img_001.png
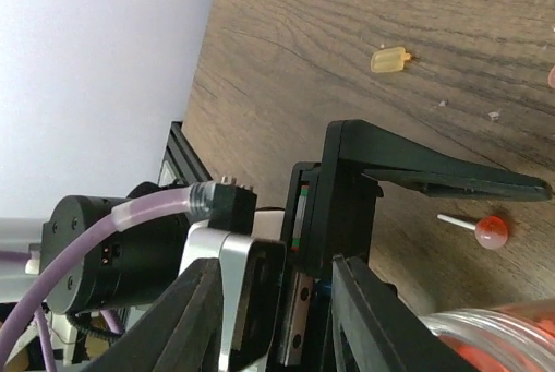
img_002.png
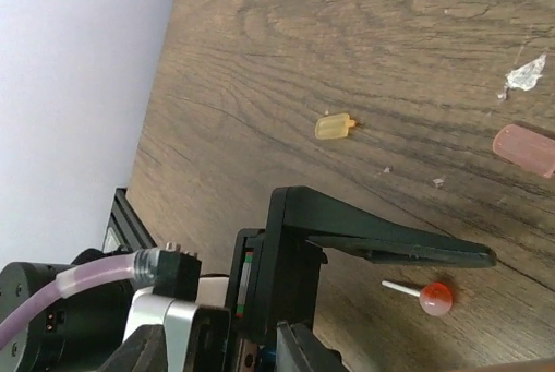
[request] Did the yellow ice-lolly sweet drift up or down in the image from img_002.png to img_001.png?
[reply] up
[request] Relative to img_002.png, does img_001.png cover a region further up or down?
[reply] down
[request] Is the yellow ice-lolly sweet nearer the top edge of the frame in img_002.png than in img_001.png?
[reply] no
